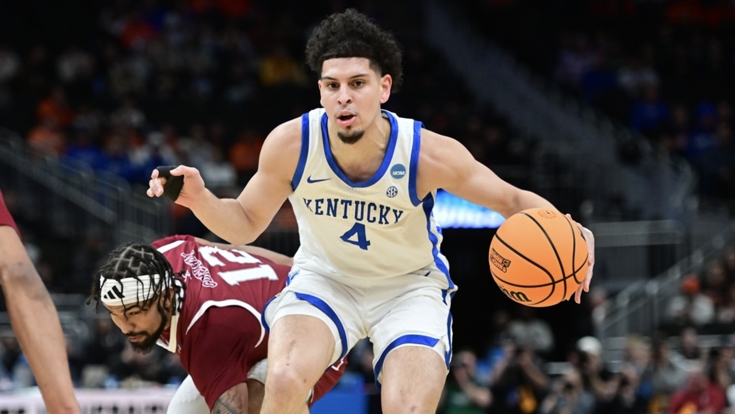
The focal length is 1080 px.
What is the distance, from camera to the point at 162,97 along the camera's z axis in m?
19.6

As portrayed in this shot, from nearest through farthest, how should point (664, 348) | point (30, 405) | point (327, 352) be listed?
point (327, 352)
point (30, 405)
point (664, 348)

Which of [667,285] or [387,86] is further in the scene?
[667,285]

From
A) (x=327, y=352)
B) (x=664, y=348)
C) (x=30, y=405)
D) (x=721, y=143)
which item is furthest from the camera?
(x=721, y=143)

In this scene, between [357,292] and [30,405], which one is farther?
[30,405]

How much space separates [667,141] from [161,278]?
16259 mm

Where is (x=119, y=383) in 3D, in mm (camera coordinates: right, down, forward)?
(-2816, 2000, 12250)

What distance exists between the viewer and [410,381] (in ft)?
18.5

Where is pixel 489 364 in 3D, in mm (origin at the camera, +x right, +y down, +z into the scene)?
(1758, 2270, 15523)

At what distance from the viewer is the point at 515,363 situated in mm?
13258

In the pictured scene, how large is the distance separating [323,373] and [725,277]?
11.6 m

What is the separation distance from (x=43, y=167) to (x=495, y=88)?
9.99m

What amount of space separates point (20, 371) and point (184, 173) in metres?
8.50

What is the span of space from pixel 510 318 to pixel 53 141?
26.8 feet

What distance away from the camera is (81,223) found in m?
17.0

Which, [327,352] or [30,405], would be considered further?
[30,405]

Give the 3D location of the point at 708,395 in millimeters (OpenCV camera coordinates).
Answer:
(4031, 2226, 12742)

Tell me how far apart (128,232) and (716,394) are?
28.9 ft

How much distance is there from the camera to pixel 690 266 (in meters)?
17.2

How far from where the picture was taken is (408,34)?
2447 centimetres

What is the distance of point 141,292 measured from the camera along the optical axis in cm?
590

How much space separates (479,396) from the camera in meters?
12.8

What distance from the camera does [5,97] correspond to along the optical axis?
1895 centimetres
